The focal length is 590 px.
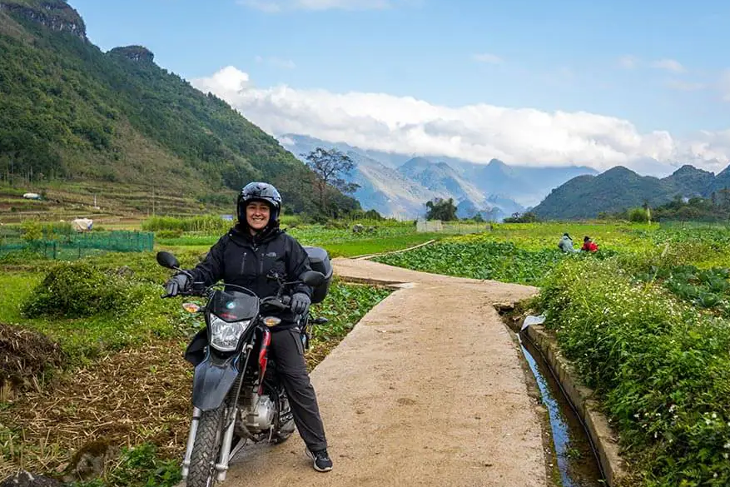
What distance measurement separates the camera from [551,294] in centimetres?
947

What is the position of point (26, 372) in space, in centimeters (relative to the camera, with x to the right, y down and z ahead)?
(-315, 121, 562)

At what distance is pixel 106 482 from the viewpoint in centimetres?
393

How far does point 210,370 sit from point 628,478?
8.99ft

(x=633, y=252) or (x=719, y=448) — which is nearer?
(x=719, y=448)

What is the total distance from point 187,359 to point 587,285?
6398 millimetres

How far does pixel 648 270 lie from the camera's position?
483 inches

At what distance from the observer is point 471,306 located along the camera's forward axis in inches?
427

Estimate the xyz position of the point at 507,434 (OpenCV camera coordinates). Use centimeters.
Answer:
(113, 151, 463)

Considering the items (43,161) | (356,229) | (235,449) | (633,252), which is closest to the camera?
(235,449)

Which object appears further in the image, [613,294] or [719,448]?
[613,294]

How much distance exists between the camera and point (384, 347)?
7631 millimetres

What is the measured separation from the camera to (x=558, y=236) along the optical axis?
117 feet

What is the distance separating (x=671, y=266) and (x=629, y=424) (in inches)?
363

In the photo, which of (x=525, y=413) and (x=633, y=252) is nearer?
(x=525, y=413)

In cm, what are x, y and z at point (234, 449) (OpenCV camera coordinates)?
(-85, 134, 387)

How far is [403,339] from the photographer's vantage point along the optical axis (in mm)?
8146

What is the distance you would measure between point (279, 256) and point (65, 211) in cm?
5413

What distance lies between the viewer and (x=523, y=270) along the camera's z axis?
17.9m

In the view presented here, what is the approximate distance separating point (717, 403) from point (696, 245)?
16.3 m

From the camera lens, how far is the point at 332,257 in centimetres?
2227

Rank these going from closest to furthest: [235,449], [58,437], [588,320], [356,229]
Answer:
[235,449] → [58,437] → [588,320] → [356,229]

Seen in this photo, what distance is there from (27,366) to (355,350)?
11.6 feet
